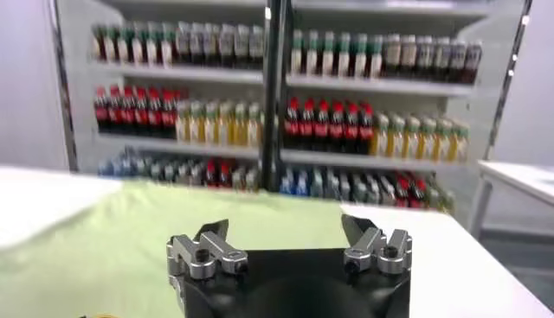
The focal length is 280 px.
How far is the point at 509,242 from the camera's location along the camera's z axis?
6.851 ft

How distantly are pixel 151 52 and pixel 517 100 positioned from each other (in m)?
2.183

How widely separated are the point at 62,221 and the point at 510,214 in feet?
8.559

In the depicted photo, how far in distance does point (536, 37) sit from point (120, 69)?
7.712ft

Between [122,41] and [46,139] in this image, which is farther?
[46,139]

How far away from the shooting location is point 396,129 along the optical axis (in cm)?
132.9

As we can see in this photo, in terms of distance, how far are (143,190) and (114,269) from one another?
0.278 metres

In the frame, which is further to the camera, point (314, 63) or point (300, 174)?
point (300, 174)

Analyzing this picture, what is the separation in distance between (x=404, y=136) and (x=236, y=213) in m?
1.030

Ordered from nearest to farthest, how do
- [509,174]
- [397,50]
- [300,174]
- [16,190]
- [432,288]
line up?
[432,288] < [16,190] < [509,174] < [397,50] < [300,174]

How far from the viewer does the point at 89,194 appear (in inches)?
24.66

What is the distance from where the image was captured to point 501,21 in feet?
4.650

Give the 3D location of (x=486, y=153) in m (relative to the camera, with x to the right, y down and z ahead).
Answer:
(0.888, -0.030, 1.212)

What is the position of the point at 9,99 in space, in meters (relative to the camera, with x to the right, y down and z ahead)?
(-1.953, -0.438, 2.035)

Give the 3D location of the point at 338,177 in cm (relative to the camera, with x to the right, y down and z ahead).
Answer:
(31.1, 9.3, 152.5)

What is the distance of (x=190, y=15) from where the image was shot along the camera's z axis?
58.92 inches

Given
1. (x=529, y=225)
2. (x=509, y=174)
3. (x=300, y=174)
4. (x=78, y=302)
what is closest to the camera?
(x=78, y=302)

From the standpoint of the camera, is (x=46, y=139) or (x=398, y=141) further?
(x=46, y=139)

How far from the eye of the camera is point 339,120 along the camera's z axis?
1.361 metres

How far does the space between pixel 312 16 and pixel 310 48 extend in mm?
172

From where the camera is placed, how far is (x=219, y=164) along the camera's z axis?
151.4 cm

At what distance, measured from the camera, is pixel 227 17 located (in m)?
1.474

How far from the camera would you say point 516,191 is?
3.179 feet
